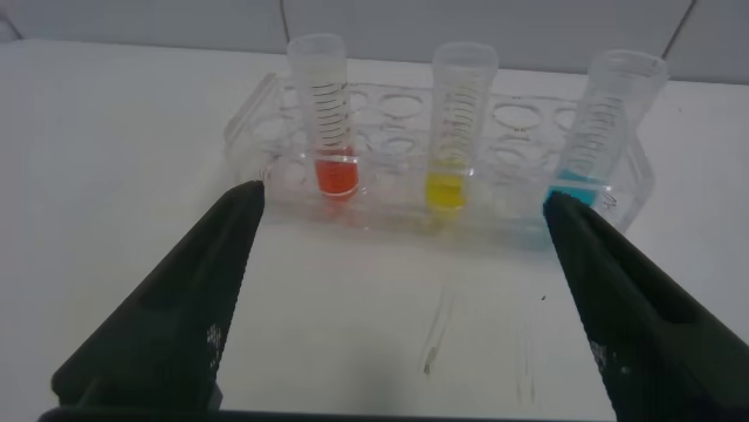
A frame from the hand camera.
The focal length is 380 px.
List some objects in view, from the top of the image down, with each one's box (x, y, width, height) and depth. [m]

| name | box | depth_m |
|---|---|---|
| tube with red liquid | [287, 34, 71, 168] | 0.188 |
| tube with blue liquid | [550, 50, 118, 155] | 0.170 |

